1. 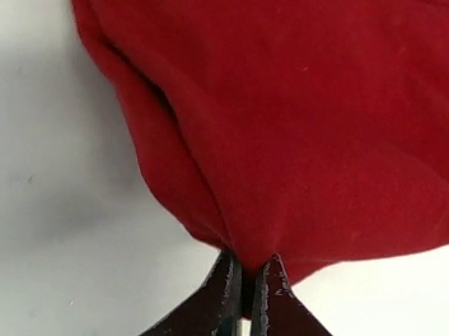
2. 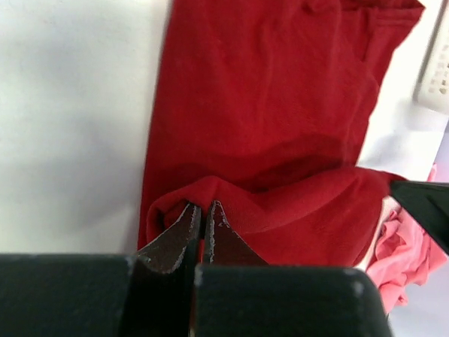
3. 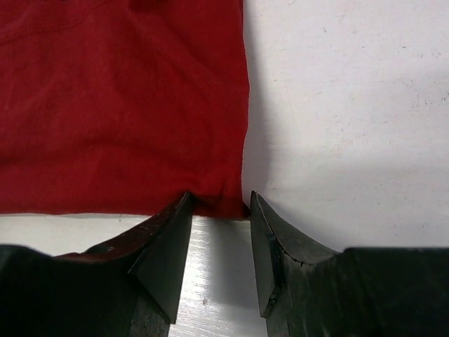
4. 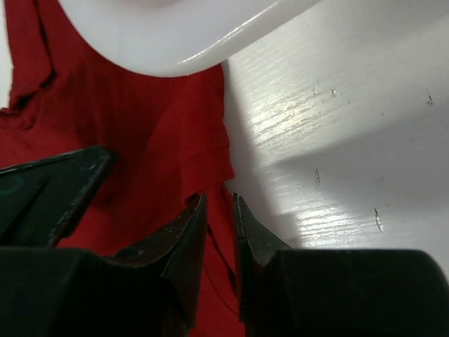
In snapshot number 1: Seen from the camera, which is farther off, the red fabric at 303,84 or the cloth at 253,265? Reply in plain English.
The red fabric is the more distant one.
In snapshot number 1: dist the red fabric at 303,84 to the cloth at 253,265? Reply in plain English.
Looks like 11.9 cm.
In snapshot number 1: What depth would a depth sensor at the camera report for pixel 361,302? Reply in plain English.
Maybe 32.3 cm.
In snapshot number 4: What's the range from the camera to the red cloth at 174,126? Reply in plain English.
Roughly 19.0 cm.
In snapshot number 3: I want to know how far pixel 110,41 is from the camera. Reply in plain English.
It's 17.6 cm away.
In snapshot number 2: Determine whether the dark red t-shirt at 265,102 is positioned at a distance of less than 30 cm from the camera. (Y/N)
Y.
